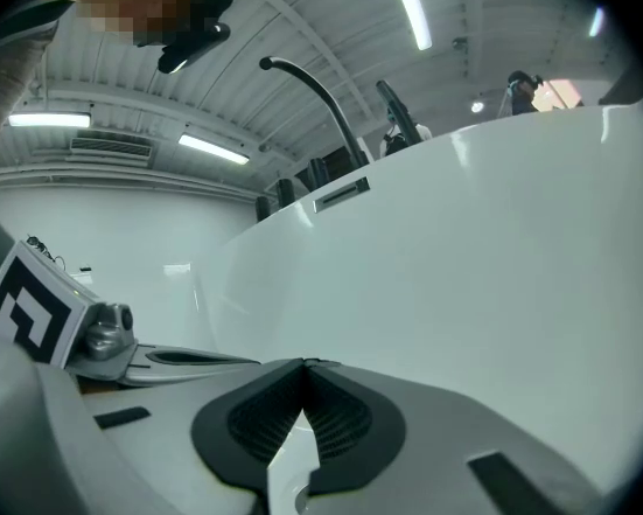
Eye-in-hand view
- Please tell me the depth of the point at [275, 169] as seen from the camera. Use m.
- 3.570 m.
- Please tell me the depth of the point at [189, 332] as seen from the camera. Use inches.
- 21.2 in.
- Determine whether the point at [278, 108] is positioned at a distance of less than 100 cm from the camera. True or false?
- False.
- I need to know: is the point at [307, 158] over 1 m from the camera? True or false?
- True.
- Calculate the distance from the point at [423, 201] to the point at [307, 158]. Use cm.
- 349.8 cm.
